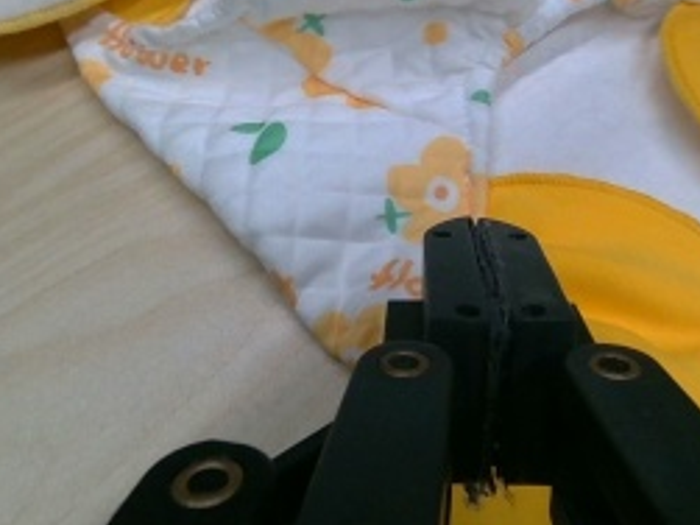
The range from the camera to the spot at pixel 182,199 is 0.151 meters.
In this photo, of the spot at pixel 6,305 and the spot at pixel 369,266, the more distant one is the spot at pixel 6,305.
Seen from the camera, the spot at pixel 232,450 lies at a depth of 0.065 meters.
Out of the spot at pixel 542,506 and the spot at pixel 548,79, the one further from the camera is the spot at pixel 548,79.
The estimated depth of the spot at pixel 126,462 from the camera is 0.125 meters.
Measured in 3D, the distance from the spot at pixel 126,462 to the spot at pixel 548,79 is 0.135 meters.
